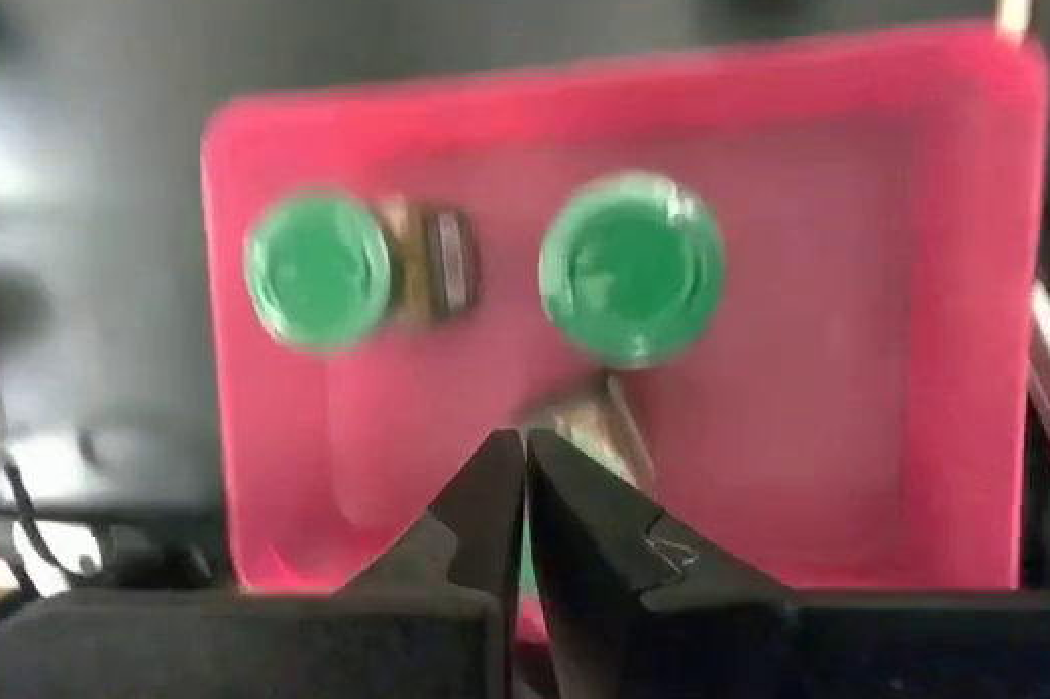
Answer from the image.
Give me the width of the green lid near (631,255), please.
Probably around 0.044 m.

